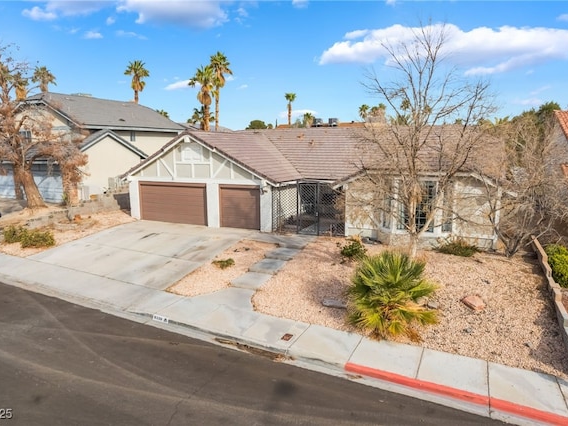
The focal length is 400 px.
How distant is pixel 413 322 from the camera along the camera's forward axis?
997 cm

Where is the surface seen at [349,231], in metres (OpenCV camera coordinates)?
(3.04, 0.86, 18.66)

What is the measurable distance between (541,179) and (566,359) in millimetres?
7019

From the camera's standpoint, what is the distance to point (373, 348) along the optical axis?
9028mm

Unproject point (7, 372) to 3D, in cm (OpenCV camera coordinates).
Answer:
(-557, 321, 793)

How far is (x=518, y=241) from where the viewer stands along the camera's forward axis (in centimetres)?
1504

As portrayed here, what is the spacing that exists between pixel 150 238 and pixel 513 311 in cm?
1484

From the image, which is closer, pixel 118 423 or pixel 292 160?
pixel 118 423

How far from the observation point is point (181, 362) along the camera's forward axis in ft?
27.8

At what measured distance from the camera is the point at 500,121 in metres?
15.6

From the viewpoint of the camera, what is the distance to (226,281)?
13.3 m

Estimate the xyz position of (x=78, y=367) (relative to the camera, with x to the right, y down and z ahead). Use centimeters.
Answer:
(-424, 319, 815)

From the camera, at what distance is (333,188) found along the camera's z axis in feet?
58.2

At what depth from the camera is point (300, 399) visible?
7.24 metres

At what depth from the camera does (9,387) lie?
740cm

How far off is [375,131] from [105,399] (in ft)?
34.2

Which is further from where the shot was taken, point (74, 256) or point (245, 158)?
point (245, 158)

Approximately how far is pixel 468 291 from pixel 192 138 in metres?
14.7

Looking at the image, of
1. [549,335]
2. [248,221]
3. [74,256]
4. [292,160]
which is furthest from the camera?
[292,160]

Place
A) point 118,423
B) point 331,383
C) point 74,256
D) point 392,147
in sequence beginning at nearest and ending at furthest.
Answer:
point 118,423 < point 331,383 < point 392,147 < point 74,256

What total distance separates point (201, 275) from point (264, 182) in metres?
6.84

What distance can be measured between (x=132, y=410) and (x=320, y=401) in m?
3.27

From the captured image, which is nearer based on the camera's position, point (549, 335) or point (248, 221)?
point (549, 335)
